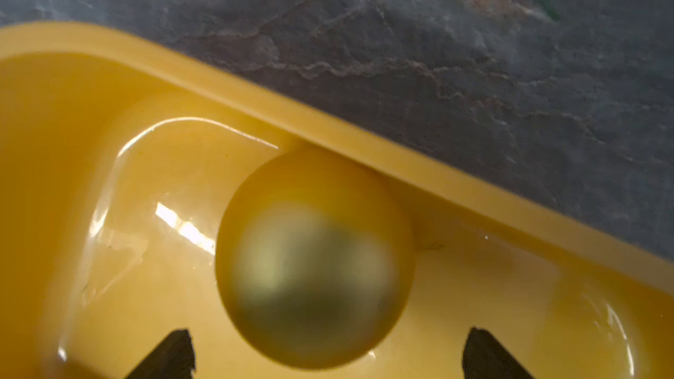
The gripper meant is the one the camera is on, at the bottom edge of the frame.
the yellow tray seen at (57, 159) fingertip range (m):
0.102
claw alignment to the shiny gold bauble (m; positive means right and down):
(-0.003, -0.029)
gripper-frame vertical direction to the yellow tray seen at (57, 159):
up
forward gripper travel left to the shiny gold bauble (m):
0.007
